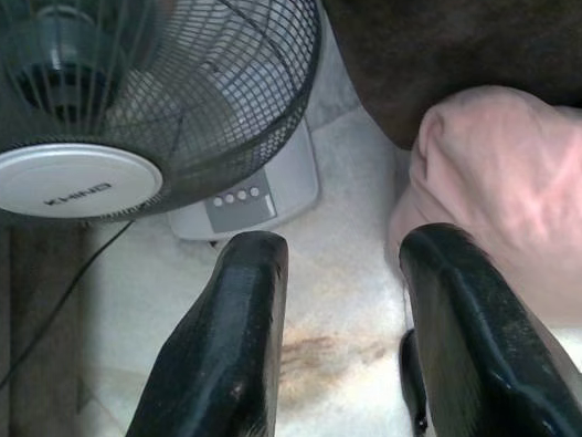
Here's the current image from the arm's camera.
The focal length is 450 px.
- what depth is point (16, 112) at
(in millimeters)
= 211
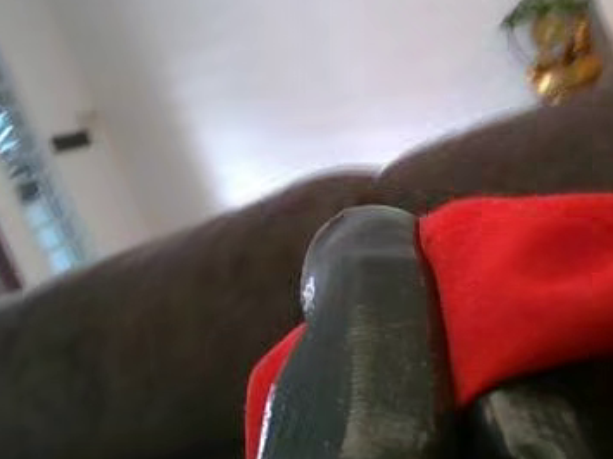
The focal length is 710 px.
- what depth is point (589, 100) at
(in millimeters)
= 489
